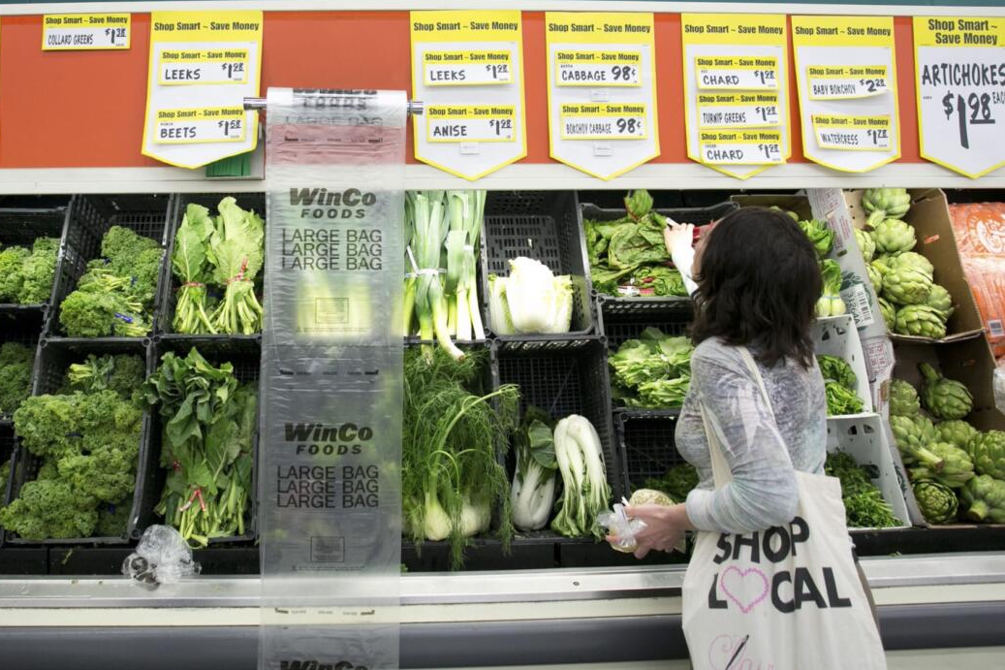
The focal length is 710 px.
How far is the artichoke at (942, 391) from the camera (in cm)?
339.3
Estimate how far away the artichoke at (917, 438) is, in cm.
325.2
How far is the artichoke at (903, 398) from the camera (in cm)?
338.1
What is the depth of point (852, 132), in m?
2.475
